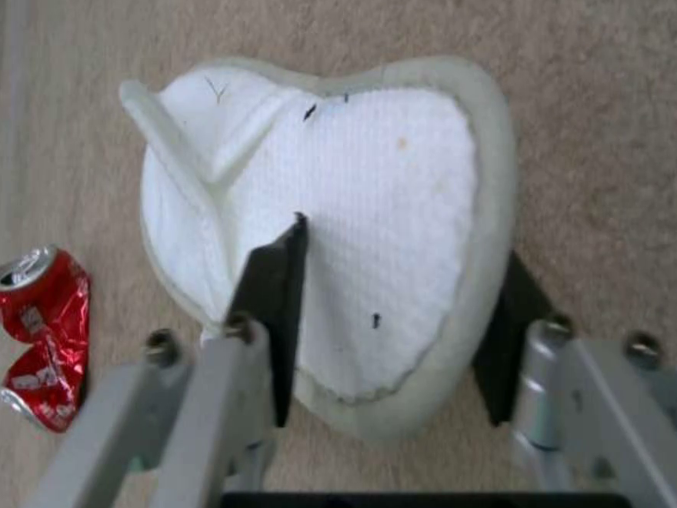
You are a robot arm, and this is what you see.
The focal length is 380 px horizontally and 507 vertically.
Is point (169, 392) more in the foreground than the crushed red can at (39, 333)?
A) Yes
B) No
A)
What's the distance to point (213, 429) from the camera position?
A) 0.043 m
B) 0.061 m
B)
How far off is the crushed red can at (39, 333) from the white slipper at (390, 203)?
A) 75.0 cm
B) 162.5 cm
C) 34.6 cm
C)
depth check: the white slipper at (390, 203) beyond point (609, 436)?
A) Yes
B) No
A)
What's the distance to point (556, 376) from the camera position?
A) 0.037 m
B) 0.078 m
B)
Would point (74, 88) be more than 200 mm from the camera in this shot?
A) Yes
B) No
A)
